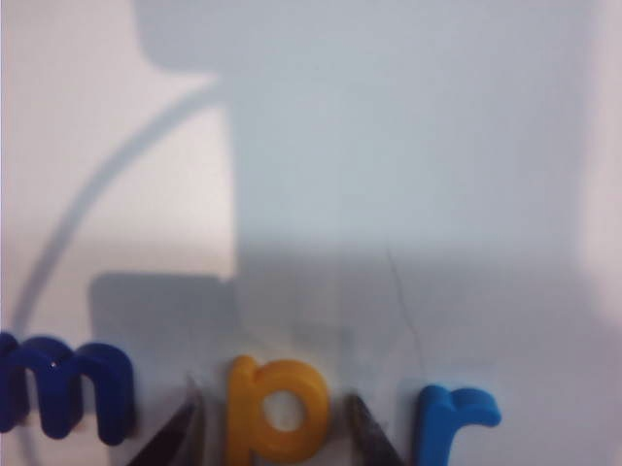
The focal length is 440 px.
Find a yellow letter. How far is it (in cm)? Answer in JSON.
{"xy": [251, 432], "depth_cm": 10.0}
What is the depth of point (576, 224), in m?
0.087
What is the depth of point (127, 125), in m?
0.088
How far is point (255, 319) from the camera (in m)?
0.098
